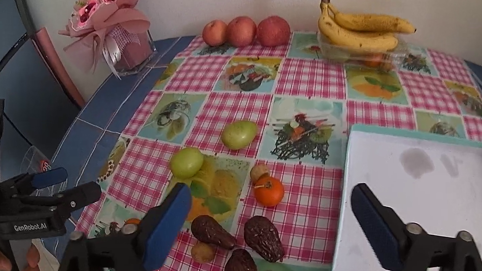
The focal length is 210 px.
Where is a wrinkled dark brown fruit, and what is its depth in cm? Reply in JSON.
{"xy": [262, 236], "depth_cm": 19.5}
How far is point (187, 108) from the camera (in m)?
0.371
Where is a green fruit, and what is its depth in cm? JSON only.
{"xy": [184, 164], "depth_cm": 26.0}
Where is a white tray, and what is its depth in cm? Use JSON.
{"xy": [440, 183], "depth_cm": 21.8}
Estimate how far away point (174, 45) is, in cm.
55.7
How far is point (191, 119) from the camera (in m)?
0.351
